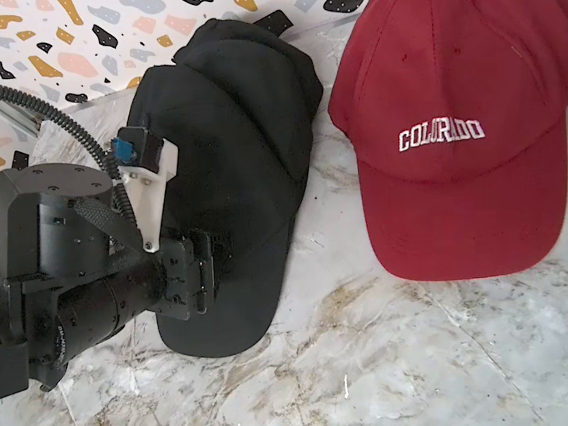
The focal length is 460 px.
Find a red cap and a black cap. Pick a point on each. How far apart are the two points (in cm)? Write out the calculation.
Red cap: at (463, 56), depth ~ 35.3 cm
Black cap: at (231, 104), depth ~ 43.7 cm
Difference in the image plane ~ 18.2 cm
Depth difference = 43.7 - 35.3 = 8.4 cm
Distance = sqrt(difference in the image plane**2 + depth difference**2) = sqrt(18.2**2 + 8.4**2) = 20.0 cm
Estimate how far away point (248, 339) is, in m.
0.463
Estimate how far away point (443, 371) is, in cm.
36.3
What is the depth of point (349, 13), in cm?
56.9
